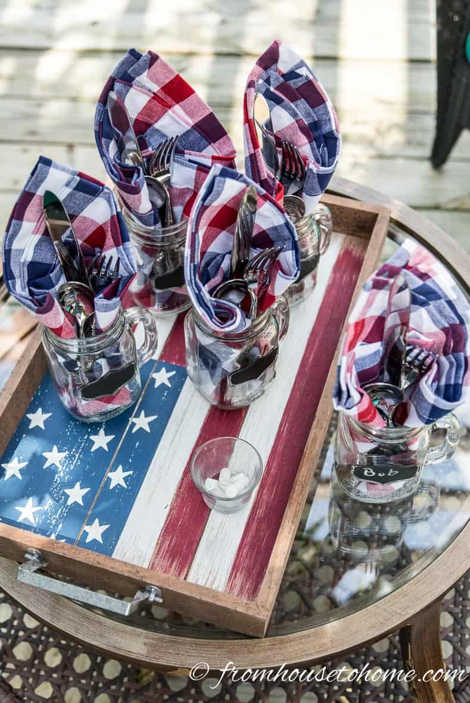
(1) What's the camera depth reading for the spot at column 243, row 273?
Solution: Maybe 1112 mm.
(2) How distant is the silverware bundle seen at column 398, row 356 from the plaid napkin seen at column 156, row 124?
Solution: Estimated: 342 mm.
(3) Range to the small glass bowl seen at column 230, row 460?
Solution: 1154 mm from the camera.
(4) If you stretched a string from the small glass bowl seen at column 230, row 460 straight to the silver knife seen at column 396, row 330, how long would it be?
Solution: Looks like 219 mm.
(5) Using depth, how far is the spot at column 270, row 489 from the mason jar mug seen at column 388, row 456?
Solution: Close to 128 mm.
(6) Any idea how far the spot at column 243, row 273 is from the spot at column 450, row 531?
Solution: It comes to 327 mm.
